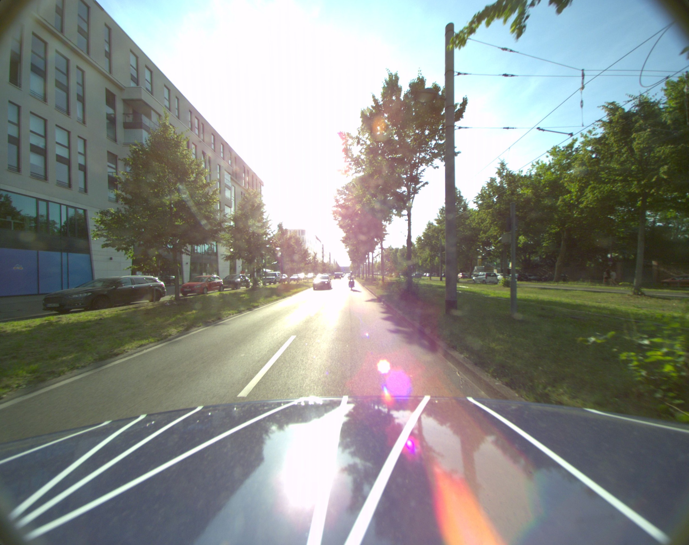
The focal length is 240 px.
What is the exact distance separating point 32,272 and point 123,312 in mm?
14247

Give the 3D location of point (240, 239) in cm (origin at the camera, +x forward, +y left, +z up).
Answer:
(2039, 888, 304)

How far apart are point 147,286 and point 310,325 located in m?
10.7

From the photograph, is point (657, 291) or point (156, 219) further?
point (657, 291)

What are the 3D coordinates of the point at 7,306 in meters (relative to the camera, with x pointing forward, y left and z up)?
(12.61, 17.67, -1.64)

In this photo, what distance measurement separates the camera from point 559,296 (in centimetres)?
1470

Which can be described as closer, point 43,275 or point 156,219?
point 156,219

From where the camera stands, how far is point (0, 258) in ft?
50.2

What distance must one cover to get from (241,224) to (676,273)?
47.5 m

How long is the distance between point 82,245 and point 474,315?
28953mm

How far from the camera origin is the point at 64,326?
752 centimetres

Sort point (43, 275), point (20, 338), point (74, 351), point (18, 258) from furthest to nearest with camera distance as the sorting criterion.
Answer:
1. point (43, 275)
2. point (18, 258)
3. point (20, 338)
4. point (74, 351)

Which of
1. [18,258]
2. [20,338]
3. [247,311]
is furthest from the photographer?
[18,258]

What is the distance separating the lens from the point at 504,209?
19921 mm

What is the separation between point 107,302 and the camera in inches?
421

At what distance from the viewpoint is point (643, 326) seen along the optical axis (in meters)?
6.72

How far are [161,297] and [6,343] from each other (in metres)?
8.39

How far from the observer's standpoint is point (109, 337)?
6.37 meters

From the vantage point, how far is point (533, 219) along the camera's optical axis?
61.2 ft

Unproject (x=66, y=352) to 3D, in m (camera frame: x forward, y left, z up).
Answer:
(5.33, 6.16, -1.70)

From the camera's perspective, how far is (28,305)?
43.7 ft

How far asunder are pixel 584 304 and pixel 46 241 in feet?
111

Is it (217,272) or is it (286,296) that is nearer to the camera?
(286,296)
